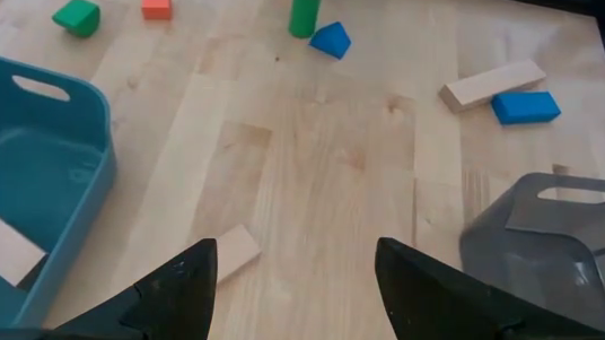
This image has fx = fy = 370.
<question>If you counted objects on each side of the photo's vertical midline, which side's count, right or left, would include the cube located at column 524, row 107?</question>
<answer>Right</answer>
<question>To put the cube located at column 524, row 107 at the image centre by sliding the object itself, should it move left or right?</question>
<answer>Left</answer>
